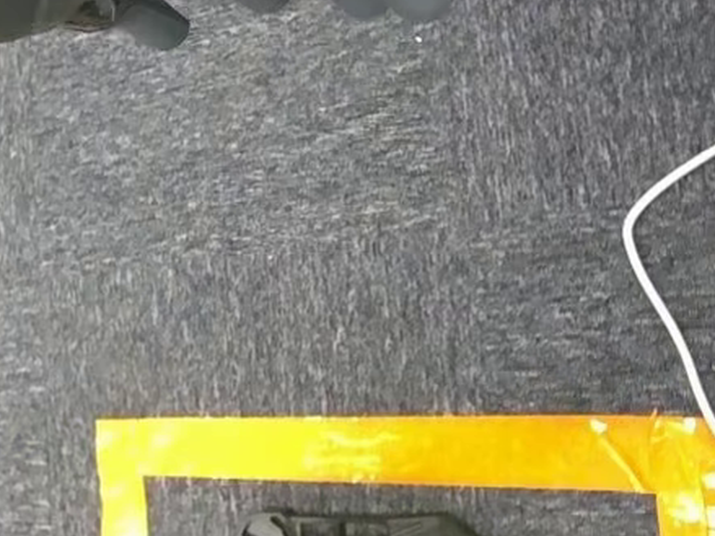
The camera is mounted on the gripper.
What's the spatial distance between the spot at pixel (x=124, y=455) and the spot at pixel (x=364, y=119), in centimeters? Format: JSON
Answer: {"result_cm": 43.1}
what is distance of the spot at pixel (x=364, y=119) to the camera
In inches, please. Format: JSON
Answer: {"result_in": 26.1}
